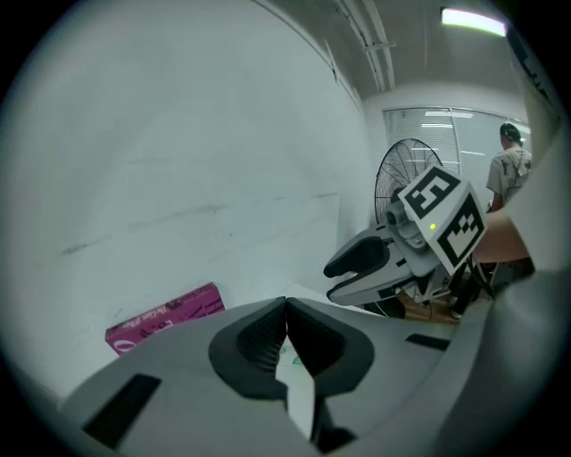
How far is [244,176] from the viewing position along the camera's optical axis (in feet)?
0.989

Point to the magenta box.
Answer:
(166,318)

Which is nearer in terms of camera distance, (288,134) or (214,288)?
(214,288)

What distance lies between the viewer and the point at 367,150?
1623 millimetres

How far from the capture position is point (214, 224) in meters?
0.261

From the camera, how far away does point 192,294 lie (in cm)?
22.0

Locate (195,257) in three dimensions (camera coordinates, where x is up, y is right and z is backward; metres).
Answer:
(-0.056, -0.178, -0.235)

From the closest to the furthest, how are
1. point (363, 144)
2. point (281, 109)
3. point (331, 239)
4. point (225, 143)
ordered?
point (225, 143)
point (281, 109)
point (331, 239)
point (363, 144)

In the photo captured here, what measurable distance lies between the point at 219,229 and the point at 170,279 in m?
0.140

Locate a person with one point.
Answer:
[513, 166]

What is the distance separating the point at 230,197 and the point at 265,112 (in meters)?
0.281

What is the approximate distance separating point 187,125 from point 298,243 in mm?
463

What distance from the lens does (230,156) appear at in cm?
26.9

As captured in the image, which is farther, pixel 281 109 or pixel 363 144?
pixel 363 144

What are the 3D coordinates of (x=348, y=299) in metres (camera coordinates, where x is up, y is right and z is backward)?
(-0.083, 0.074, -0.139)

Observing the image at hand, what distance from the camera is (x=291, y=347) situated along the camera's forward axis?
0.218 metres

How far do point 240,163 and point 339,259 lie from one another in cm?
29.1

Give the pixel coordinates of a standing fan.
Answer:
(398,183)

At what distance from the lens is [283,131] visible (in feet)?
1.253

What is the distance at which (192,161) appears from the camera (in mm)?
211
